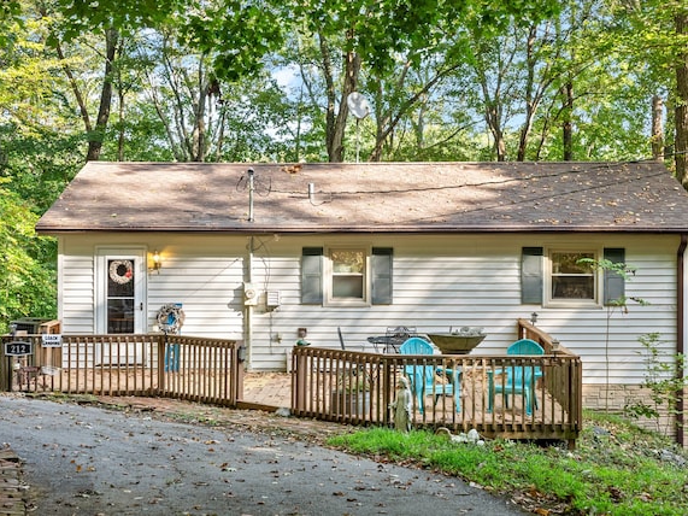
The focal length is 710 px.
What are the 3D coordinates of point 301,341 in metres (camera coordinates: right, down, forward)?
(-0.76, 1.51, 12.95)

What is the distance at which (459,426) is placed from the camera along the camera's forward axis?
872cm

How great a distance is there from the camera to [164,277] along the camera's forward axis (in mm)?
13762

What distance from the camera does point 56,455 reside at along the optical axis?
6.72 m

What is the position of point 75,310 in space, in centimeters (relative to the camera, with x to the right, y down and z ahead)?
(-506, 99, 1360)

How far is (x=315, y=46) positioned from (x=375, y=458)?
22.6 m

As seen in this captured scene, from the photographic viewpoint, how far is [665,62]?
47.0 feet

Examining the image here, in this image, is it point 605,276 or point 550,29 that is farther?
point 550,29

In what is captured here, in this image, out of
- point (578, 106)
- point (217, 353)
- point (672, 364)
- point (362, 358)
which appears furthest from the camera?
point (578, 106)

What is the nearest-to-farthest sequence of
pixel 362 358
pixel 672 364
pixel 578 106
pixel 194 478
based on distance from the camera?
1. pixel 194 478
2. pixel 362 358
3. pixel 672 364
4. pixel 578 106

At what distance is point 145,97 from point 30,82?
13.2 metres

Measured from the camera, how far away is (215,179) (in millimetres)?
15976

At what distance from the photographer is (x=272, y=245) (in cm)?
1375

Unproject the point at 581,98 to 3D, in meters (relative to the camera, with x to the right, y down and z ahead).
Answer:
(8.38, -5.63, 25.03)

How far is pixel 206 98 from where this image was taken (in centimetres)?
2843

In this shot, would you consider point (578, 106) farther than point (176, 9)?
Yes

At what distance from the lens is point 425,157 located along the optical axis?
2787 cm

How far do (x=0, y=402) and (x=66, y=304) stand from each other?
12.4 ft

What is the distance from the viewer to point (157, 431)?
8341 mm

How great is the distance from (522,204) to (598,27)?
10.9 meters

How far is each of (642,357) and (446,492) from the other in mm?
8820

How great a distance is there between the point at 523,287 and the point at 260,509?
929 cm

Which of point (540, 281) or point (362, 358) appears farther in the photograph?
point (540, 281)
